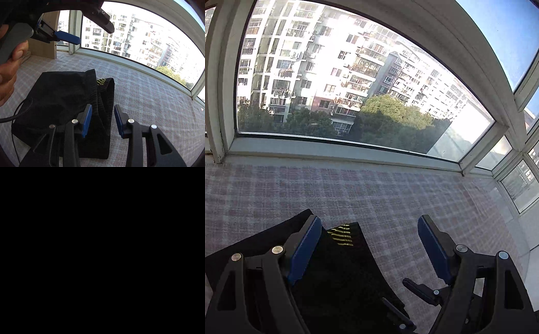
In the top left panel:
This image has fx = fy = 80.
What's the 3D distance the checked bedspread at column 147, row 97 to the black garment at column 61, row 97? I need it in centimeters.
24.0
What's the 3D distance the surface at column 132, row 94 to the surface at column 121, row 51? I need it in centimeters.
25.6
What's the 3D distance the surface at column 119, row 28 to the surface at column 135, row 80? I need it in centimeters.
26.0
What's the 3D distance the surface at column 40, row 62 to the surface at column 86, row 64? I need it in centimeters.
24.6
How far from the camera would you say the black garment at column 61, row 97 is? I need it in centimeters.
15.0
